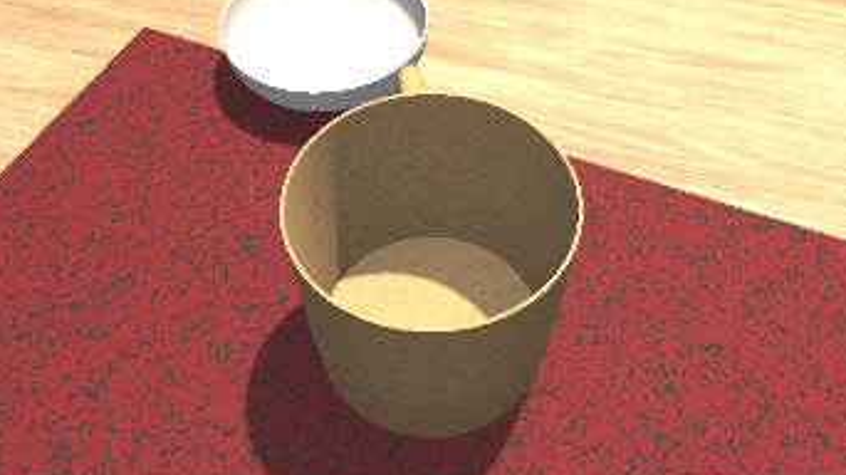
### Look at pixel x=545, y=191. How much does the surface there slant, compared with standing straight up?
~1 degree.

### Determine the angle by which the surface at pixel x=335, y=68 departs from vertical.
~90 degrees.

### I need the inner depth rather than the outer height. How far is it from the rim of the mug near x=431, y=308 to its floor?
~83 millimetres.

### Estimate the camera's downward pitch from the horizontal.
~55 degrees.

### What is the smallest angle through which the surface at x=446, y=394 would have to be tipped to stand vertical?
~1 degree.

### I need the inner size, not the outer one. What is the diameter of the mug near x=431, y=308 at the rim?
~92 millimetres.

